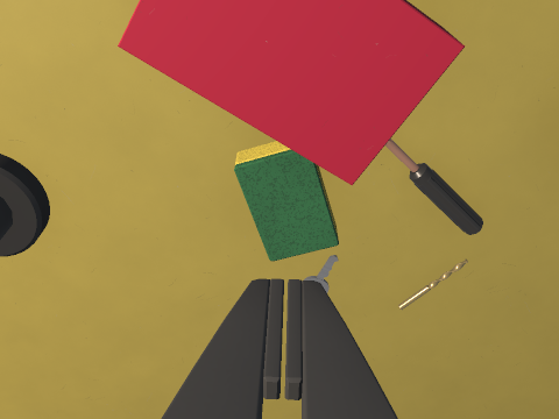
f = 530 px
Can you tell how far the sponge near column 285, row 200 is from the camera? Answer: It's 399 mm away.
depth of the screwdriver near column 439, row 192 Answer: Around 407 mm.
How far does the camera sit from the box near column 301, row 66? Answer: I'd say 322 mm.
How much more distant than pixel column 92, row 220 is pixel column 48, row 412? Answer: It's 127 mm farther away.
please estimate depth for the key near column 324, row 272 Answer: About 467 mm from the camera.
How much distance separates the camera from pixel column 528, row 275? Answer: I'd estimate 470 mm.
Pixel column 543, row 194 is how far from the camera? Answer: The camera is 428 mm from pixel column 543, row 194.
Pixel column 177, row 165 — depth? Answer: Close to 417 mm.
